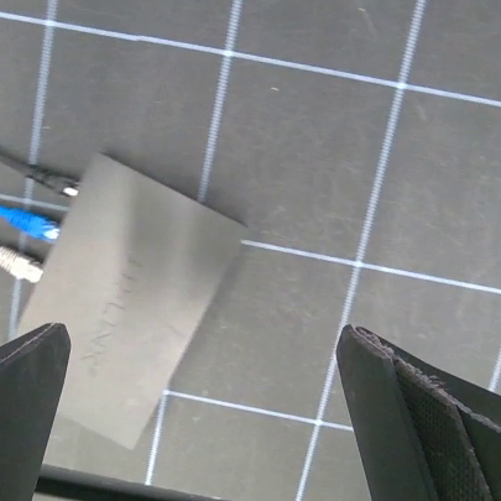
To hide the flat black box at (140, 292), which half of the photo should you cover, the right or left?
=> left
Would an arrow drawn from the gripper pointing toward the thin black lead aim to the right or left?
=> left
